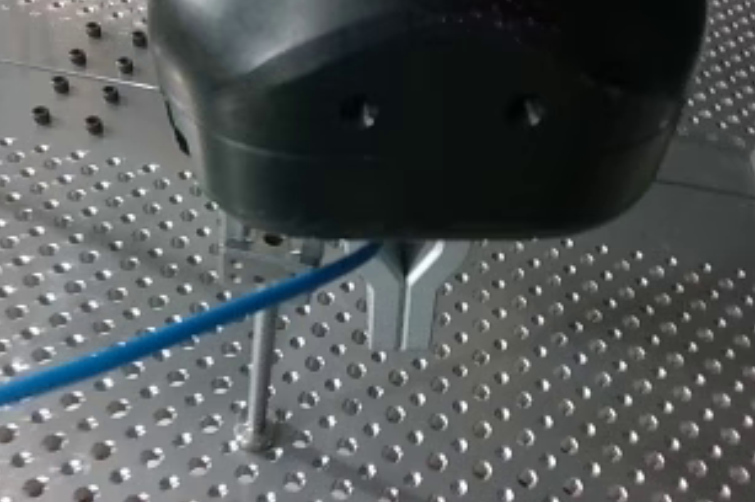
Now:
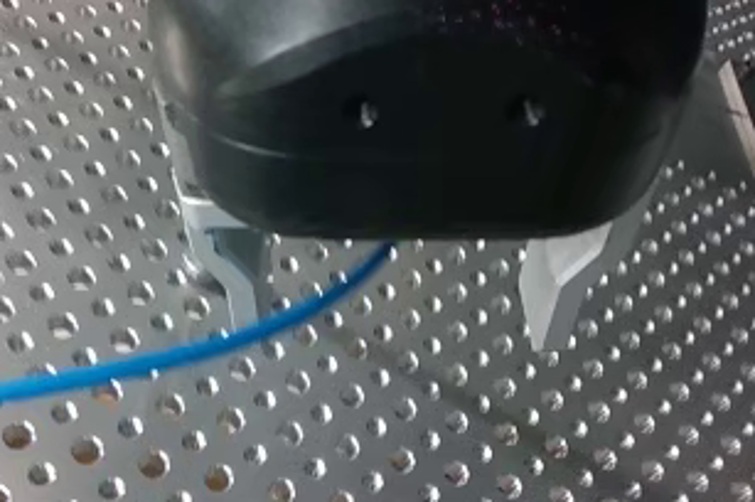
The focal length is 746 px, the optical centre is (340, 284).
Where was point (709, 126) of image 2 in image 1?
[738, 220]
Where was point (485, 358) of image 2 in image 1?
[511, 494]
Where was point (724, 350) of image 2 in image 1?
[753, 460]
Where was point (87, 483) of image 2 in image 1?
out of view
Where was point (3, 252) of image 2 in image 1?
[91, 442]
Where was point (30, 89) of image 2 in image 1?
[107, 288]
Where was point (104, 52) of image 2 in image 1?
[166, 242]
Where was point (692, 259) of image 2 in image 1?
[719, 367]
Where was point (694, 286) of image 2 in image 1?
[722, 396]
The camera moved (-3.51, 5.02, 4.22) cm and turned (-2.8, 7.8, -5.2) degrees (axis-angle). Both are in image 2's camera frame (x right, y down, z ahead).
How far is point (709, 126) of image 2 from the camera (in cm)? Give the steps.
Same point in image 1: (738, 220)
Lens distortion: small
With the camera's turn undone = (738, 220) rotated by (2.8, -7.8, 5.2) degrees = (622, 218)
Disparity in y = 218 - 126 = 92 px
Pixels from centre = 218 - 284 = -66 px
Depth = (focal length * move down - pixels from centre * move ahead) / disparity = (746 * 5.02 - (-66) * 4.22) / 92 = (3744.92 - (-278.52)) / 92 = 4023.44 / 92 = 43.7 cm
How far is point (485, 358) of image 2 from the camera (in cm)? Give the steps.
Same point in image 1: (511, 494)
Lens distortion: small
With the camera's turn undone = (511, 494) rotated by (2.8, -7.8, 5.2) degrees = (388, 461)
Disparity in y = 461 - 358 = 103 px
Pixels from centre = 461 - 284 = 177 px
Depth = (focal length * move down - pixels from centre * move ahead) / disparity = (746 * 5.02 - 177 * 4.22) / 103 = (3744.92 - 746.94) / 103 = 2997.98 / 103 = 29.1 cm
